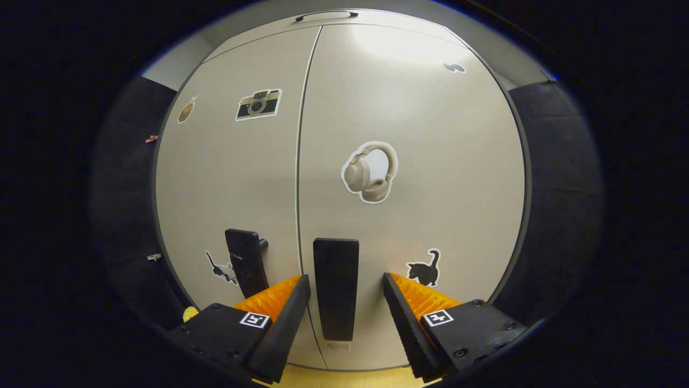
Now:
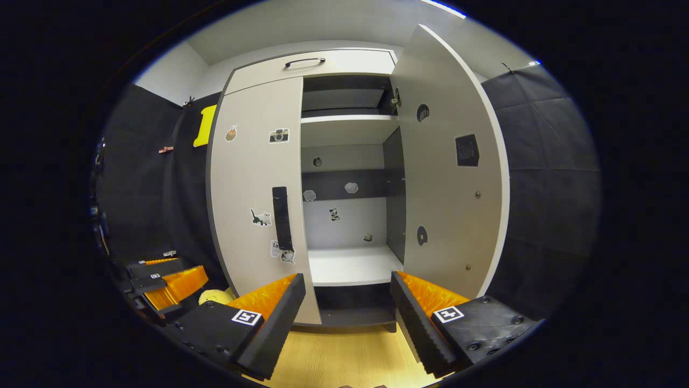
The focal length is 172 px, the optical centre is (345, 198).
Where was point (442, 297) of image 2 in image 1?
on the gripper
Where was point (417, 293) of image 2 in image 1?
on the gripper
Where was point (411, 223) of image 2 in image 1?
hidden
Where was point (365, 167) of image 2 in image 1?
hidden
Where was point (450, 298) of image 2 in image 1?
on the gripper
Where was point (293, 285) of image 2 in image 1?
on the gripper
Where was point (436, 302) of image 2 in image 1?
on the gripper
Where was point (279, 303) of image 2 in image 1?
on the gripper
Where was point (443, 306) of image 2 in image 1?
on the gripper
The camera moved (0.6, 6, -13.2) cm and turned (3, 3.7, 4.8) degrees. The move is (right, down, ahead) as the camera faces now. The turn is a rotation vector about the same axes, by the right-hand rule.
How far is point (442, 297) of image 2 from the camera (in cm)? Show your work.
Same point in image 1: it moves with the camera, so can't triangulate
Depth: about 8.4 cm
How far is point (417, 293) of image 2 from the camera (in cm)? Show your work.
Same point in image 1: it moves with the camera, so can't triangulate
Depth: about 9.8 cm
